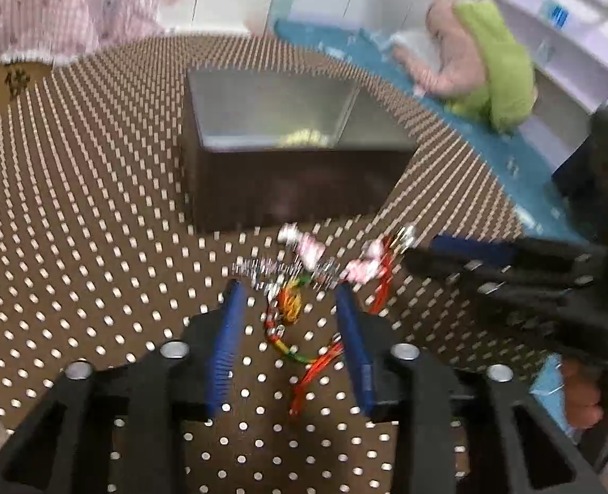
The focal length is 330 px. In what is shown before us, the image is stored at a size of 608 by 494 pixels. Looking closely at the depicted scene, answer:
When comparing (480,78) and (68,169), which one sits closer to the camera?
(68,169)

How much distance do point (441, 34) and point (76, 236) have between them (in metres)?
1.573

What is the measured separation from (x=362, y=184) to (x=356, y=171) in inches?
0.61

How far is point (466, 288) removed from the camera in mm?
145

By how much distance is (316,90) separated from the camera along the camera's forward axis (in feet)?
0.794

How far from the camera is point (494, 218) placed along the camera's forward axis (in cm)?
30.6

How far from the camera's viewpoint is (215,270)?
186 millimetres

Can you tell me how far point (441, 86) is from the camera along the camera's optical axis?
1.182 metres

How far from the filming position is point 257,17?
1332 millimetres

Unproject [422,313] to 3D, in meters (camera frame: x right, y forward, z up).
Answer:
(0.081, 0.212, -0.047)

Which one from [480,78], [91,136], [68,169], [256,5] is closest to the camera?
[68,169]

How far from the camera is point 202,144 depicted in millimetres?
145

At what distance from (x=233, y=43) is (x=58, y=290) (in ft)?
1.338

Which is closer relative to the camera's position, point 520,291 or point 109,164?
point 520,291

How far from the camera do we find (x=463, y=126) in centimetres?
116.6

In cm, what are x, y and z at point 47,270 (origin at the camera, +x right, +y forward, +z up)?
(-15.0, 14.8, -1.9)

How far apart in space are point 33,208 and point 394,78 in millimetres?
1425

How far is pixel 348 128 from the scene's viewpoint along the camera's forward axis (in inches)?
10.64

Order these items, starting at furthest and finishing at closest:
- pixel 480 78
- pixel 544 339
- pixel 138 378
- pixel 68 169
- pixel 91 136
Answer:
pixel 480 78, pixel 91 136, pixel 68 169, pixel 544 339, pixel 138 378

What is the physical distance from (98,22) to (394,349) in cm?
122.9

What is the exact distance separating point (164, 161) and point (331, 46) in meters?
1.378

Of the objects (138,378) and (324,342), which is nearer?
(138,378)

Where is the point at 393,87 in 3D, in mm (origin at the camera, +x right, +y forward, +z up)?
(141, 442, 241)
